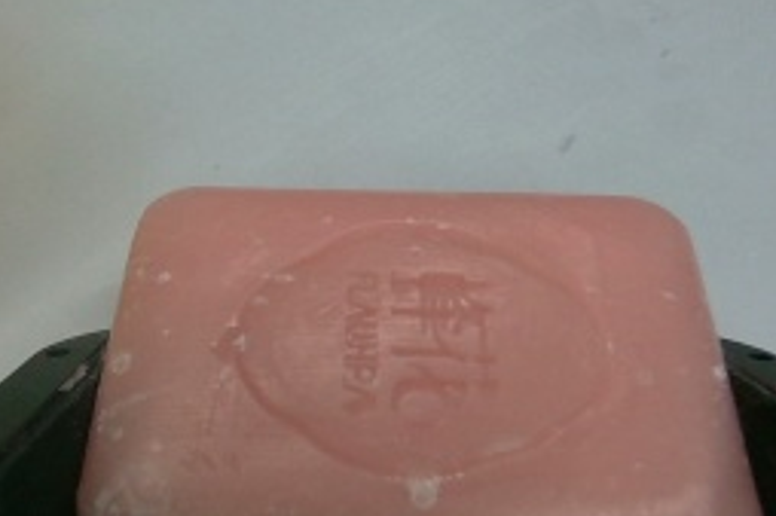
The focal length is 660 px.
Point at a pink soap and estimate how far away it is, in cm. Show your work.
Position in the image: (417, 410)
Endpoints: (101, 389), (730, 402)
Size in pixels = √((730 - 101)² + (402 - 389)²) = 629 px
True size ≈ 7.0 cm
Distance from the camera = focal length × true size / size in pixels = 660 × 7.0 / 629 = 7.3 cm
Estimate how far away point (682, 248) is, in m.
0.082
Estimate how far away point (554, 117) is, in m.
0.133
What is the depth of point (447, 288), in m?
0.077
